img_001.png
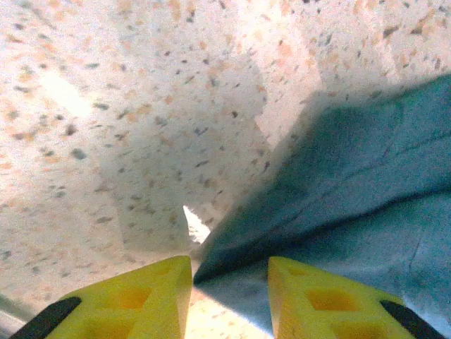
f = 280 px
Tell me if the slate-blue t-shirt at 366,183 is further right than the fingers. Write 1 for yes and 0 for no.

1

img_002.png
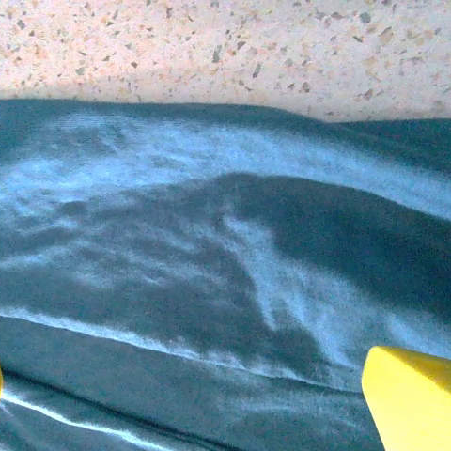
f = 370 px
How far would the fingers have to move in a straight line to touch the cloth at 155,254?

about 7.1 centimetres

